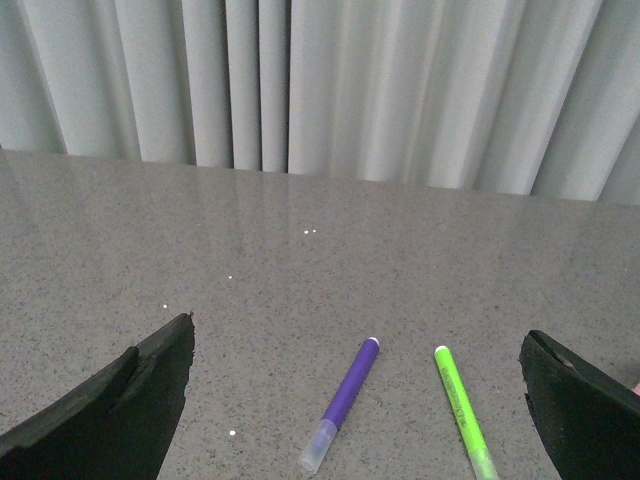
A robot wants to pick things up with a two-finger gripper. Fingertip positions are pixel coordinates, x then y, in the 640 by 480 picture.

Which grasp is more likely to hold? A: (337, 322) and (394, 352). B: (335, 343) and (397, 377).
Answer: B

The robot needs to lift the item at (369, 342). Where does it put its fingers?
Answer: [[335, 377], [367, 397]]

